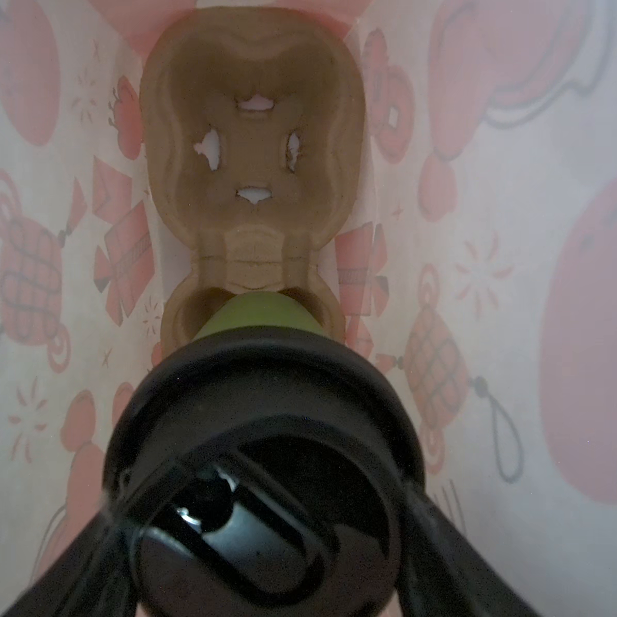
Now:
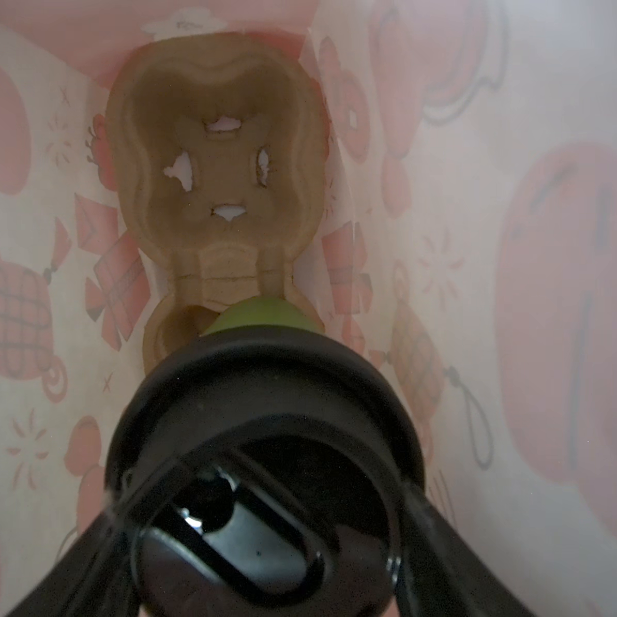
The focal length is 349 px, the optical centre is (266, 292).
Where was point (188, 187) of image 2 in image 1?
[214, 166]
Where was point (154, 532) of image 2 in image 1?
moved
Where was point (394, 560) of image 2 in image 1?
moved
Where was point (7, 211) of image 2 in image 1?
[32, 165]
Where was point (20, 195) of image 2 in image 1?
[46, 150]
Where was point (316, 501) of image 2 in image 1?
moved
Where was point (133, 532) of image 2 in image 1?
on the gripper
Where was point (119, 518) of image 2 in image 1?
on the gripper
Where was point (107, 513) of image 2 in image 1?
on the gripper
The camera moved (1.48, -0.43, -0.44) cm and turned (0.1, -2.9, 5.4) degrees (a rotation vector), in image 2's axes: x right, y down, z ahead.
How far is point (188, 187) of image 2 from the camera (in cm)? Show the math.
Same point in image 1: (214, 166)
Lens distortion: small, but non-square pixels can throw off triangulation
Depth by eye ≈ 16.1 cm
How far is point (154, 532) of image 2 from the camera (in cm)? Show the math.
Same point in image 1: it moved, so can't triangulate
Depth by eye ≈ 7.0 cm
